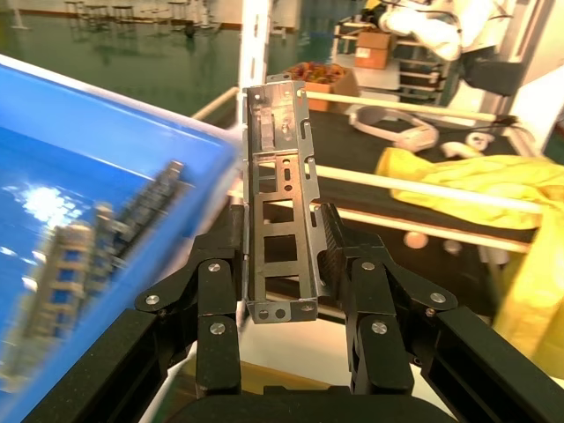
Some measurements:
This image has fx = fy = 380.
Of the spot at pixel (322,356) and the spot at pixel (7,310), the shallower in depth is the spot at pixel (7,310).
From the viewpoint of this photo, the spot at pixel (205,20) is 524.6 cm away.
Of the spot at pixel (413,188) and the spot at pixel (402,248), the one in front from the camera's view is the spot at pixel (413,188).
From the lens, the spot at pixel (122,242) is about 29.7 cm away.
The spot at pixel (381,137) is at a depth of 136.1 cm.
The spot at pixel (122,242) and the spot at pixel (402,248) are 124.1 cm apart.
